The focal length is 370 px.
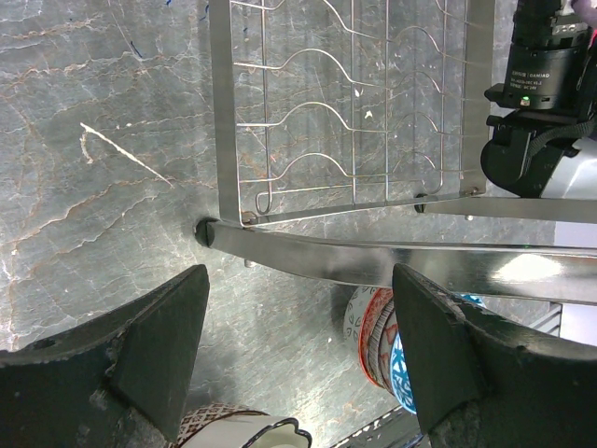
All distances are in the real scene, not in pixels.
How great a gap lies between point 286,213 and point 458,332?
24.5cm

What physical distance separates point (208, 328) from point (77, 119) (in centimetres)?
17.5

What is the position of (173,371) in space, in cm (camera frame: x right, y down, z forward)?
(-3.8, 4.4, 10.7)

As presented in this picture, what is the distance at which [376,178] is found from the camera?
38.5cm

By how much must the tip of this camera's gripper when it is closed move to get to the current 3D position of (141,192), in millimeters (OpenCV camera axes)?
(-110, -40, 101)

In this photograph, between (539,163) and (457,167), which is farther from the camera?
(457,167)

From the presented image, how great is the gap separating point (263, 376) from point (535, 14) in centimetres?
37.3

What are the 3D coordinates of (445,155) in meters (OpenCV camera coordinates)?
(0.177, -0.085, 0.453)

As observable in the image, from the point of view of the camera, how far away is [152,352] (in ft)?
0.30

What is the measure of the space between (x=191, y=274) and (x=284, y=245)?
7.1cm

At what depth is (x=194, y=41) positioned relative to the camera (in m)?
0.26

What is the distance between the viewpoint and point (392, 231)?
1.343ft

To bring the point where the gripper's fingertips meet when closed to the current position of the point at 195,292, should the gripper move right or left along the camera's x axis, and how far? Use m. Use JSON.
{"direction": "left", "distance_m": 0.036}

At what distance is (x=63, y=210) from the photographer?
225 millimetres

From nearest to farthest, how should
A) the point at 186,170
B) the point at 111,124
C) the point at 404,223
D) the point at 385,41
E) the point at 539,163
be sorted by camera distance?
1. the point at 111,124
2. the point at 186,170
3. the point at 539,163
4. the point at 385,41
5. the point at 404,223

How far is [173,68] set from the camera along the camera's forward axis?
25.4 centimetres

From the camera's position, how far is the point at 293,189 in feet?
1.06

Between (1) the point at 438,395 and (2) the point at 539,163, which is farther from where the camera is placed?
(2) the point at 539,163

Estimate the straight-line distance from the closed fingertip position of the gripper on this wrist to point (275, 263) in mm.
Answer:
52

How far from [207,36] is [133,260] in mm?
170

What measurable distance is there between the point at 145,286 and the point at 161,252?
0.086ft

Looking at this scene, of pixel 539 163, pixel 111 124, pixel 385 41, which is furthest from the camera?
pixel 385 41

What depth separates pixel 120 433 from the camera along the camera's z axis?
0.08 m

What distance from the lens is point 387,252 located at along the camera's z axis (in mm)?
156

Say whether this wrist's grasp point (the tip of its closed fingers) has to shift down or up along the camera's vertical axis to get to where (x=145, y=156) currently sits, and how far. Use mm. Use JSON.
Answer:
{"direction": "up", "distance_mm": 65}

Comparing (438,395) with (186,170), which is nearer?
(438,395)

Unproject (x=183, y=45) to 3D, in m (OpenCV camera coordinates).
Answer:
(-0.086, -0.126, 0.256)
